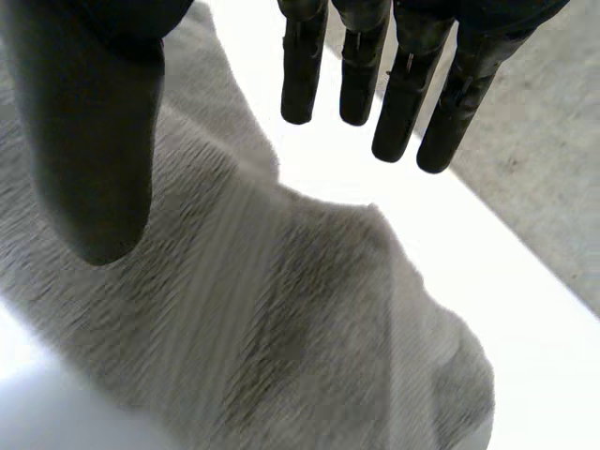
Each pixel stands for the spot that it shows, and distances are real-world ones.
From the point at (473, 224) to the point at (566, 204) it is 6 inches.
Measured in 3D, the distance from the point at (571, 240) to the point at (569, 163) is 5 inches.
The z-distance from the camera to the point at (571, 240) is 22 inches.
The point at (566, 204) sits 22 inches from the camera.
